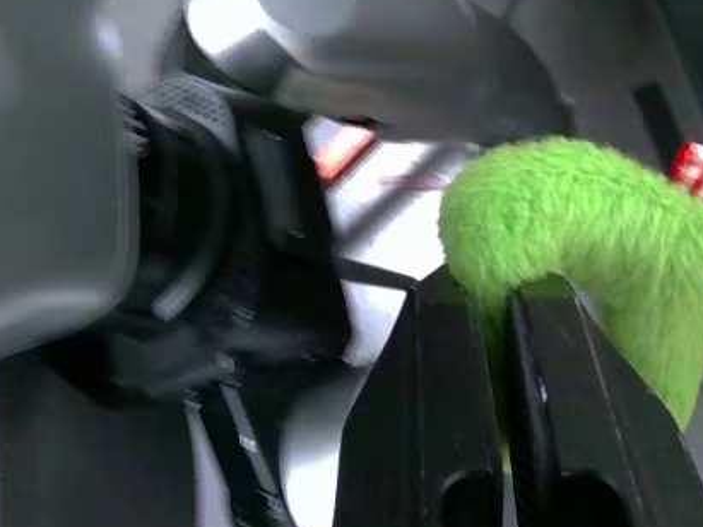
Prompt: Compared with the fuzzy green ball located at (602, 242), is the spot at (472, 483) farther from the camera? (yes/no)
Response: no

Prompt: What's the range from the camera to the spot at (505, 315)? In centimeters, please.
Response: 8.6 cm

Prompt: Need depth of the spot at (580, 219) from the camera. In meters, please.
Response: 0.089 m

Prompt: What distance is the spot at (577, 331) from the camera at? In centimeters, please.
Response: 7.8 cm

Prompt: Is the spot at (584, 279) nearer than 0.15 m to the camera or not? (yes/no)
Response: yes

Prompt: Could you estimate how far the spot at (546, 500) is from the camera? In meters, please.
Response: 0.063 m

